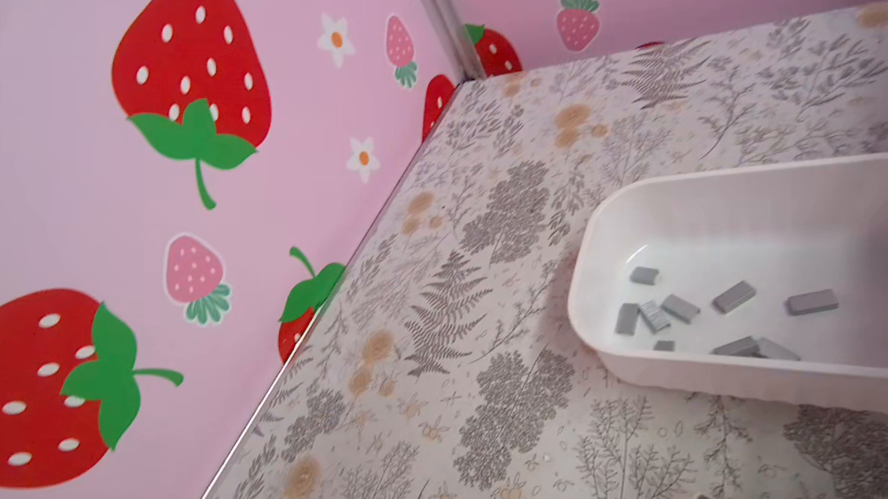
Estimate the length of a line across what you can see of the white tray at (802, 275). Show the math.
Actual span ≈ 16.4 cm
Endpoints: (802, 161), (802, 402)
Span in the image = 402 - 161 = 241 px
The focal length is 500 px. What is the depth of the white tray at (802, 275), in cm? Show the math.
Depth = focal length * actual span / span in the image = 500 * 16.4 / 241 = 34.0 cm
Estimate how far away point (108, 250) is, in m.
0.489
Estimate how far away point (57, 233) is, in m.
0.458
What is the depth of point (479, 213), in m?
0.614
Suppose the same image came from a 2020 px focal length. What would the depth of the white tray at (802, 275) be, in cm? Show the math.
Depth = focal length * actual span / span in the image = 2020 * 16.4 / 241 = 137.5 cm
